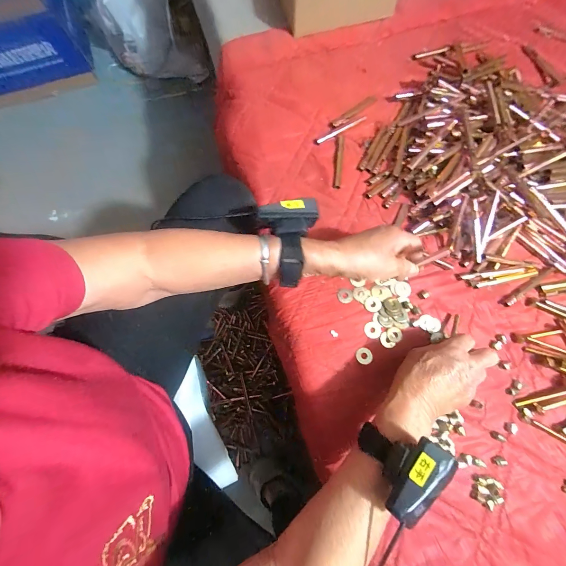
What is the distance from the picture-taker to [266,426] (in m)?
0.731

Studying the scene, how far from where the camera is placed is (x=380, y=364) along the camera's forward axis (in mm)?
386

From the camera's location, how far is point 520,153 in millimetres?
412

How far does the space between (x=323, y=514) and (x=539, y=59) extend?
748mm

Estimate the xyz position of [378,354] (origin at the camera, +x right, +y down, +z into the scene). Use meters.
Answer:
(0.131, 0.098, 0.389)

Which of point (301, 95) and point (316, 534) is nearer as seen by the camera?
point (316, 534)

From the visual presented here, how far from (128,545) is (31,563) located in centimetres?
8.8

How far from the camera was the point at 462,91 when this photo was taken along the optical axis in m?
0.427

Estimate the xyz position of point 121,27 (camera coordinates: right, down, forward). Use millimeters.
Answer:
(-454, -718, 797)

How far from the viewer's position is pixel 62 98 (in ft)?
3.065

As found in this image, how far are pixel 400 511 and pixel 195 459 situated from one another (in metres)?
0.351

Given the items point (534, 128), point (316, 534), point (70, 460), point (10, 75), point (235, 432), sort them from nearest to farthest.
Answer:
point (70, 460) → point (316, 534) → point (534, 128) → point (235, 432) → point (10, 75)

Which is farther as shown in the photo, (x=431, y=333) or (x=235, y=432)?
(x=235, y=432)

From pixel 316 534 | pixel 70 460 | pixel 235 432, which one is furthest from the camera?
pixel 235 432

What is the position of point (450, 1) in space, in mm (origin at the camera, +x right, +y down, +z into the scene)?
(297, -500, 504)

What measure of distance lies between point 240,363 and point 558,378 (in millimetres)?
596

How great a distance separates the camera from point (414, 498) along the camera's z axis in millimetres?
237

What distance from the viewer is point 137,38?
82.5 cm

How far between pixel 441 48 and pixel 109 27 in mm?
888

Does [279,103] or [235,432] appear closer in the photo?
[279,103]

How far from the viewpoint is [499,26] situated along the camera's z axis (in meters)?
0.497

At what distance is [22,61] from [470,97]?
115.7cm

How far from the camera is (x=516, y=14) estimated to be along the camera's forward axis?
503mm
